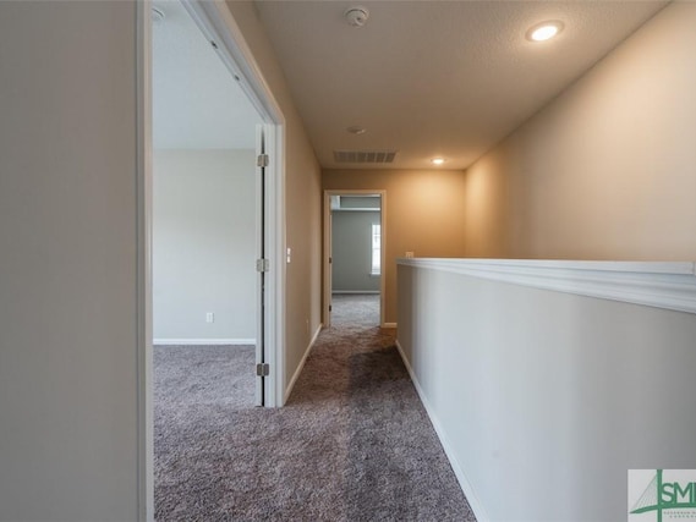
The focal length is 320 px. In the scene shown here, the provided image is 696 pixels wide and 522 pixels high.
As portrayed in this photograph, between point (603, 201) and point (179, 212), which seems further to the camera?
point (179, 212)

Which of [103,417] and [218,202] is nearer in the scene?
[103,417]

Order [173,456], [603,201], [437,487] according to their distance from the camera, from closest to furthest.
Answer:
[437,487]
[173,456]
[603,201]

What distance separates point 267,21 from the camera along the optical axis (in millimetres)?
1838

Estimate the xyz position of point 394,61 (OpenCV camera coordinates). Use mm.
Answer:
(319, -1349, 2188)

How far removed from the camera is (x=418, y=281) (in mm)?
2516

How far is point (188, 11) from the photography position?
4.07ft

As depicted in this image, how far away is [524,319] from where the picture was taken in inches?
38.9

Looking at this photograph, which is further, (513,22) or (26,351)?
(513,22)

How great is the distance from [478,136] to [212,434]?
12.0 ft

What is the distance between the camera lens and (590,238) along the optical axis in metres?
2.28

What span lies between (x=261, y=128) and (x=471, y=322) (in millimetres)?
1867

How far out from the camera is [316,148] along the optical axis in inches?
158

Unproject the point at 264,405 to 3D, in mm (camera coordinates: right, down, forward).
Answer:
(-572, 1003, 2282)

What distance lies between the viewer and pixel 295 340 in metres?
2.80

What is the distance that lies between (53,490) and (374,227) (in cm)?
917

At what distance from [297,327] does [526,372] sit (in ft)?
7.22

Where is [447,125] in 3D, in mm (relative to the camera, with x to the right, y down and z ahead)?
(1006, -1368, 3234)

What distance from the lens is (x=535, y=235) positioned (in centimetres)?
302

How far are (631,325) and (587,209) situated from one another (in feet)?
7.05

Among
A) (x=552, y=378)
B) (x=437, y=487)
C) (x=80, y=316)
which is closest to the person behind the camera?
(x=80, y=316)

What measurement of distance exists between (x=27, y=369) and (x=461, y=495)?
62.6 inches

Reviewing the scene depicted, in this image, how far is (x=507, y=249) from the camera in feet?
11.9
